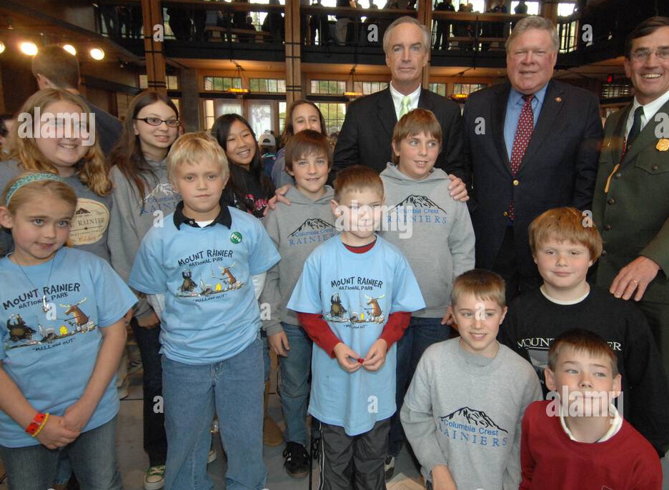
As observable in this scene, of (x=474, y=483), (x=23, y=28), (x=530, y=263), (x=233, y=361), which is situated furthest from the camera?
(x=23, y=28)

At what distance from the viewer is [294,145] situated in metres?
2.48

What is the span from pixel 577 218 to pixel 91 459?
2.17m

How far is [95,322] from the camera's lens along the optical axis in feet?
6.29

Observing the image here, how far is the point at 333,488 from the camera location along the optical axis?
210 cm

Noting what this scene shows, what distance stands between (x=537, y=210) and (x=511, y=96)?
0.71 m

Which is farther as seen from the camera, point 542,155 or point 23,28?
point 23,28

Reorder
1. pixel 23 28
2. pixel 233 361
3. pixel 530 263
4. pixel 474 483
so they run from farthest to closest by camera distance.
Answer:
pixel 23 28 → pixel 530 263 → pixel 233 361 → pixel 474 483

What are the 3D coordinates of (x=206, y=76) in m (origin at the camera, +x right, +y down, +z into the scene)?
(-4.58, -6.09, 17.58)

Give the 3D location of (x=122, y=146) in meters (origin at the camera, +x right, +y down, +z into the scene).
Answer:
(-1.04, -0.49, 2.45)

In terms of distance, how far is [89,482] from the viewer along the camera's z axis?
1900mm

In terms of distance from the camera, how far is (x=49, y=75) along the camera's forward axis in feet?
9.10

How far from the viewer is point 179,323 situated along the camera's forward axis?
6.86ft

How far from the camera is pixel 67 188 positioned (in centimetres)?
185

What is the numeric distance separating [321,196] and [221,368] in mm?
1023

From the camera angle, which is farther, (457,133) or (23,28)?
(23,28)

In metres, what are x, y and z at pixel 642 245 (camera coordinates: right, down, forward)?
(1.55, 0.00, 2.24)

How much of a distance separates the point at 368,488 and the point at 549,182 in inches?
72.5

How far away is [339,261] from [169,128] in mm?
1128

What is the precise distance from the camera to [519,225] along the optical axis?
2559mm

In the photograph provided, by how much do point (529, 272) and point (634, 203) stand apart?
633 mm

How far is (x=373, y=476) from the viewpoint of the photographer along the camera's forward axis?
6.92ft

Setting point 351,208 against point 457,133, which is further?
point 457,133
